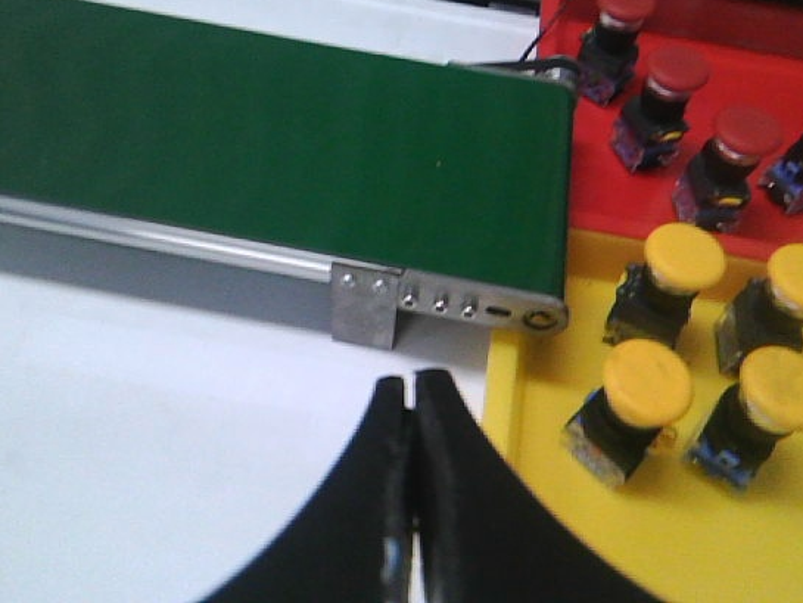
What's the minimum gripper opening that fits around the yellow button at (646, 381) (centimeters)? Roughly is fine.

Approximately 4 centimetres.

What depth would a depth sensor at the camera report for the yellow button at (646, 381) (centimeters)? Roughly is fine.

Approximately 31 centimetres.

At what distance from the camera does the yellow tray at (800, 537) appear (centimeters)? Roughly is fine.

Approximately 34 centimetres.

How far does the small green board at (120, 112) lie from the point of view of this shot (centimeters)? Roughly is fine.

Approximately 39 centimetres.

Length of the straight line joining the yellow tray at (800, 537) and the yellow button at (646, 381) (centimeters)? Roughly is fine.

Approximately 12 centimetres.

